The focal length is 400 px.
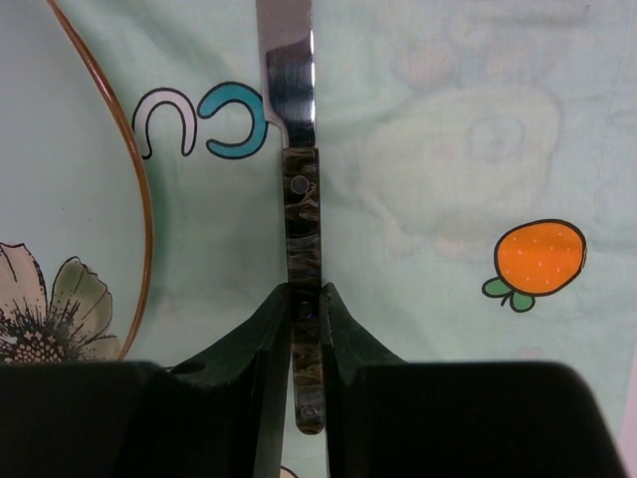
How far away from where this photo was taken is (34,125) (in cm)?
13.2

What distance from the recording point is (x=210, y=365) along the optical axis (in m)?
0.07

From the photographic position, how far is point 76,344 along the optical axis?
0.15 meters

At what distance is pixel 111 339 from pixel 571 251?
0.19m

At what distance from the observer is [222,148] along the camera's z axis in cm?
13.9

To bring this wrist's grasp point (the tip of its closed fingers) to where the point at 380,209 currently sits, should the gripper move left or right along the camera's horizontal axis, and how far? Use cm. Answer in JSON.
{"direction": "right", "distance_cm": 2.8}

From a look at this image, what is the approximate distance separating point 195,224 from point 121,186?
2.9 centimetres

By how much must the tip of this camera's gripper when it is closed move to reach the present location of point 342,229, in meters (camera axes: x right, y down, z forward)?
(0.014, -0.024, 0.001)

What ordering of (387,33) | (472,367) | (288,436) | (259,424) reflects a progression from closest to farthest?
1. (472,367)
2. (259,424)
3. (387,33)
4. (288,436)

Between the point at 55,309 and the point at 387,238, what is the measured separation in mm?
133

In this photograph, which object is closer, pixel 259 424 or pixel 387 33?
pixel 259 424

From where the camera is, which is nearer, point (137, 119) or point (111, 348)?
point (137, 119)

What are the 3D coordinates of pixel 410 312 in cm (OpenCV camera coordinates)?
(3.7, 2.9, 16.2)

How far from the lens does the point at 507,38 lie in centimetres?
12.8

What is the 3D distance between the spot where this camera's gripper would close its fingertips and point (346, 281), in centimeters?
1.8

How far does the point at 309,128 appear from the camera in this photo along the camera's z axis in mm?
136

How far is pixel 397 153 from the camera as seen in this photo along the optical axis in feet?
0.46

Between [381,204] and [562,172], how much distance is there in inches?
2.66

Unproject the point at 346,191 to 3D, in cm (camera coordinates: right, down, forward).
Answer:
(1.0, -1.8, 14.5)

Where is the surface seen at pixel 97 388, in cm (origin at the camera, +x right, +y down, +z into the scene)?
(-1.9, 1.2, 3.2)

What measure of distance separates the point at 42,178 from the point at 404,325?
0.485 feet

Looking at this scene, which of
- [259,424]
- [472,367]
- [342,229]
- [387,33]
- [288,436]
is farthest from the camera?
[288,436]

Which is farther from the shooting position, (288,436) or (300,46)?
(288,436)

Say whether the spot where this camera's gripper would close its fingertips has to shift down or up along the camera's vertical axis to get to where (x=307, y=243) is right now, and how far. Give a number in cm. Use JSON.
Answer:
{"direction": "up", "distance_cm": 1.9}

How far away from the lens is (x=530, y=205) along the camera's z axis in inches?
5.81

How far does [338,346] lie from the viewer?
0.09m

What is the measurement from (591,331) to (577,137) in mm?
84
